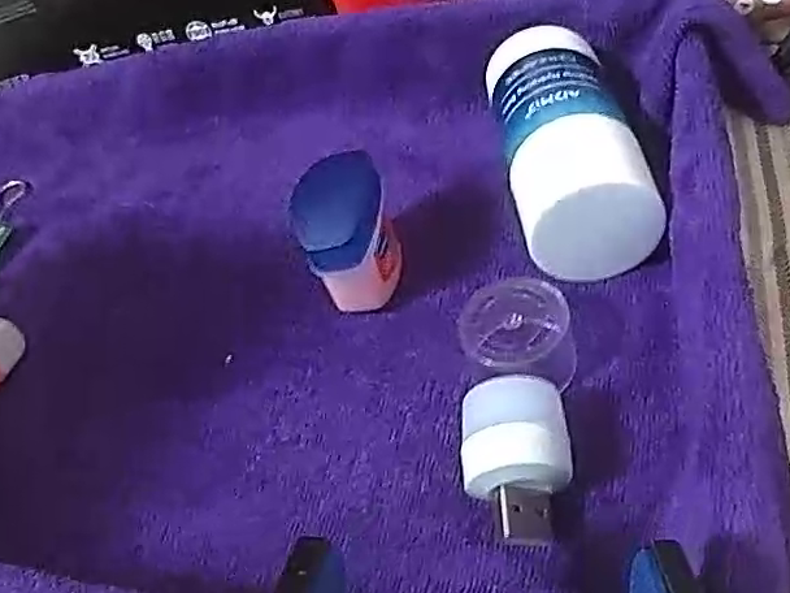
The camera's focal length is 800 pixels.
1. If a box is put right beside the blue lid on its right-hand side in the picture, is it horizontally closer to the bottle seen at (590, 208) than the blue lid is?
Yes
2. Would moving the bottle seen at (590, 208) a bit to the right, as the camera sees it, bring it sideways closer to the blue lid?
No
